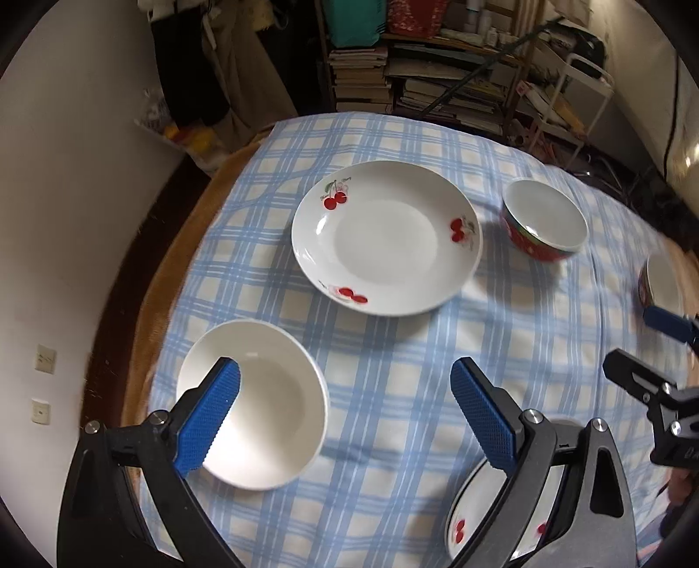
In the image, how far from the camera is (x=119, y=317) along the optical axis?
741 millimetres

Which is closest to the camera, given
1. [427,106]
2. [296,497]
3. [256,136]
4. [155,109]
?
[296,497]

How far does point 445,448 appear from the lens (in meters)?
0.20

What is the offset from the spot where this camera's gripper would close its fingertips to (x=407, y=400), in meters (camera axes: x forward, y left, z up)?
(0.086, -0.054, -0.066)

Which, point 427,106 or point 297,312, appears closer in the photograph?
point 297,312

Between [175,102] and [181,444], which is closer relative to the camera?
[181,444]

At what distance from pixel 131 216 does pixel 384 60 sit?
104.0 centimetres

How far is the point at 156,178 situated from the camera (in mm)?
802

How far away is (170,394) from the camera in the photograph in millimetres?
241

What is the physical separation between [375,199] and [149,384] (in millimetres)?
359

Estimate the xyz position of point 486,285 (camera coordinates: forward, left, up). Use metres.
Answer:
(0.248, -0.142, -0.001)

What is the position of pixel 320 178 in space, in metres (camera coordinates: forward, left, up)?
(0.315, 0.032, 0.131)

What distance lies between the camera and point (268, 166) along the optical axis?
0.36 m

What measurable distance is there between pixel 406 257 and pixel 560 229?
20.5 centimetres

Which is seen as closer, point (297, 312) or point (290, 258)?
point (297, 312)

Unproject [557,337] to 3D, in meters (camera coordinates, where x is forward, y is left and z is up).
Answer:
(0.218, -0.224, -0.056)

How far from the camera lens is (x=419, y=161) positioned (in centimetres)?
32.1

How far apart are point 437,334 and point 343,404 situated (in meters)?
0.10

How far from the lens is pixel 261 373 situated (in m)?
0.22

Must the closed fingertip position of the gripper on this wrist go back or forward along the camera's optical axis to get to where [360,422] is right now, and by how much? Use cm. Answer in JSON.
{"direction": "forward", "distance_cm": 8.2}

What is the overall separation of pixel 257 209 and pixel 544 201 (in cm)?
35.9

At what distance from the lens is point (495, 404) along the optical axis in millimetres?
73

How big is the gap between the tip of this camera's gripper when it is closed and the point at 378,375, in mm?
109

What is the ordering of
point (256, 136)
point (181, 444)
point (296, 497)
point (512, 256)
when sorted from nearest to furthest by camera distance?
1. point (181, 444)
2. point (296, 497)
3. point (512, 256)
4. point (256, 136)

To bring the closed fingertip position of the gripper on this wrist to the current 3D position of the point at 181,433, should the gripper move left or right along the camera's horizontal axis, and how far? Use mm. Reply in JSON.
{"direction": "left", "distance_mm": 49}

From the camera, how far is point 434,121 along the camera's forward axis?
2.836 feet

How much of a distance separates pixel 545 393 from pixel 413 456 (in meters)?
0.15
